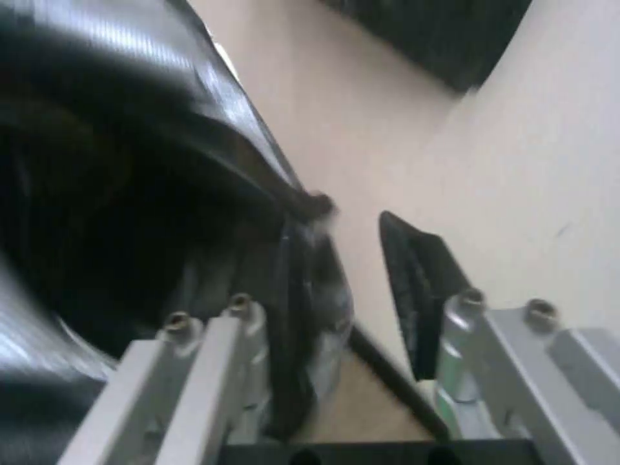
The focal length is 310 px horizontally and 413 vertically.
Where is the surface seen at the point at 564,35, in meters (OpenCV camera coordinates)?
(0.239, -0.140, 0.295)

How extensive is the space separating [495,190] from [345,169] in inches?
8.17

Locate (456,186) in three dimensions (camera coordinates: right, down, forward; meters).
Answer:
(0.191, -0.046, 0.414)

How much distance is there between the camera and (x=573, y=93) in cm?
30.9

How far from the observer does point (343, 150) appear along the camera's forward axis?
48.3 centimetres

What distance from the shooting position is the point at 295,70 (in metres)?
0.471

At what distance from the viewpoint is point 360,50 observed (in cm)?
40.8

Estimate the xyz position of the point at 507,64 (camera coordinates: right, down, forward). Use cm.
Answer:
(20.7, -13.3, 32.9)

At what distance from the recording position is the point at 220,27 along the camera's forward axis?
0.507 meters

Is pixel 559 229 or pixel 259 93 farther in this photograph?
pixel 259 93

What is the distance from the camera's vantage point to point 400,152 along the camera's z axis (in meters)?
0.435

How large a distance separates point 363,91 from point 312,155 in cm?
12.4

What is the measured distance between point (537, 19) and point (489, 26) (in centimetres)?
4.4

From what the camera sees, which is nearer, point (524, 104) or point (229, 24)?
point (524, 104)

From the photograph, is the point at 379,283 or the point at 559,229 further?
the point at 379,283

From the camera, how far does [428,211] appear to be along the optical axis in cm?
44.9

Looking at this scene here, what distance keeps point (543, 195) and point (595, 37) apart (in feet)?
0.420

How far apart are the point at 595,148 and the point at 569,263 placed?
0.113 m

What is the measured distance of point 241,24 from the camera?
48.5cm

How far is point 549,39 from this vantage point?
0.988ft

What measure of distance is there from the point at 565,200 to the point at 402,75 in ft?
0.704
